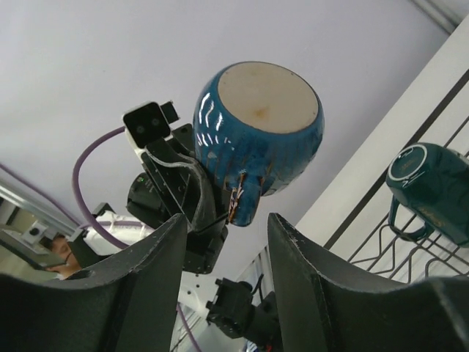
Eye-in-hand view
Q: Relative to the photo, should the blue cup at (259, 116) be pushed down or up so it arrives at the teal mug at (427, 177)?
A: Down.
Q: From the camera's view, does the blue cup at (259, 116) sit to the right or to the left of the teal mug at (427, 177)?
A: Left.
Q: Depth check: is the blue cup at (259, 116) closer to or farther from the camera than the teal mug at (427, 177) is? Answer closer or farther.
A: Closer.
